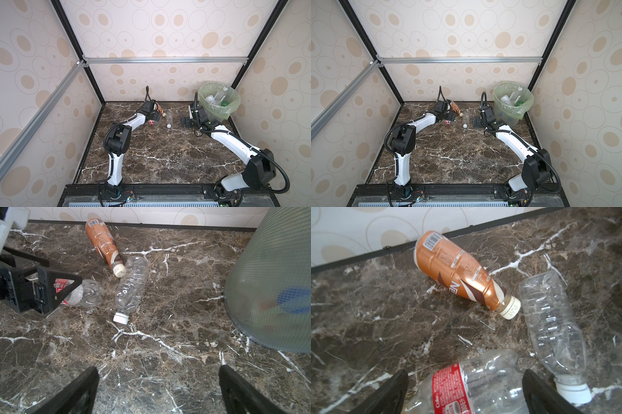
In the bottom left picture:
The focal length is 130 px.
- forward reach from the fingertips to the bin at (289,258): 7.7 centimetres
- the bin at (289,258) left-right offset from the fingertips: right: 14.4 centimetres
